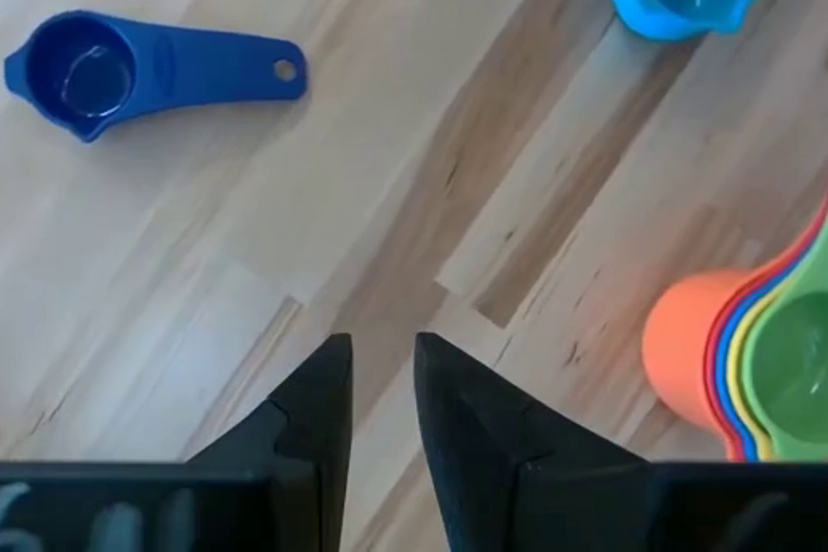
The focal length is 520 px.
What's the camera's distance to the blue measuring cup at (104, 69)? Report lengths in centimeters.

From the lens, the blue measuring cup at (104, 69) is about 24.7 cm away.

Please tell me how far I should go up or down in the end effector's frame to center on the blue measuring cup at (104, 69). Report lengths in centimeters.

The gripper's vertical error to the blue measuring cup at (104, 69), expressed in its own frame, is 6.1 cm up.

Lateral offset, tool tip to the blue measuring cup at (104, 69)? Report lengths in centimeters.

The lateral offset of the blue measuring cup at (104, 69) from the gripper fingertips is 12.4 cm to the left.

